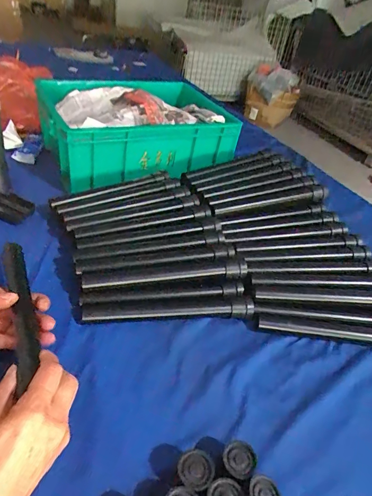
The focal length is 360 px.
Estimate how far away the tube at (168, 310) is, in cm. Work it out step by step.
Endpoints: (82, 312), (253, 307)
True span ≈ 24.8 cm
Apparent span = √((253 - 82)² + (312 - 307)²) = 171 px
Depth = focal length · true span / apparent span = 360 · 24.8 / 171 = 52.2 cm
